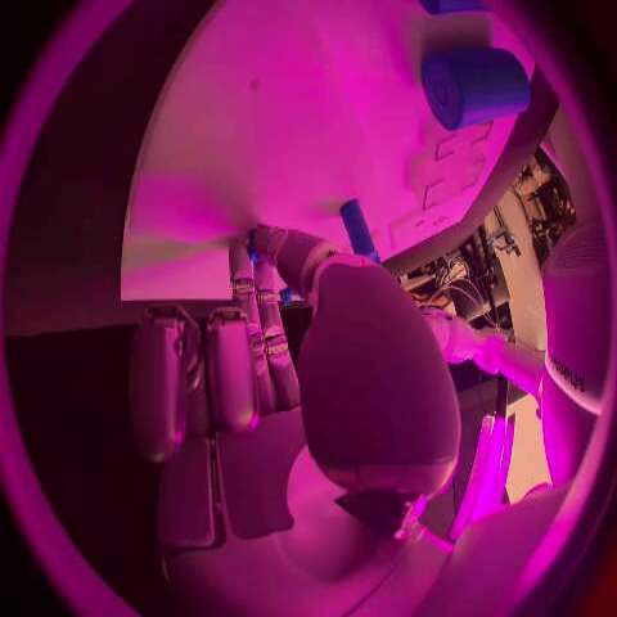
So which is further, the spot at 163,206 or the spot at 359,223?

The spot at 359,223

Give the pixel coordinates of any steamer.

I'd need a view that shows the steamer, and this one doesn't.

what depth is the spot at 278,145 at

Roughly 0.071 m

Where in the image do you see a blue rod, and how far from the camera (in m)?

357,230, 0.114 m

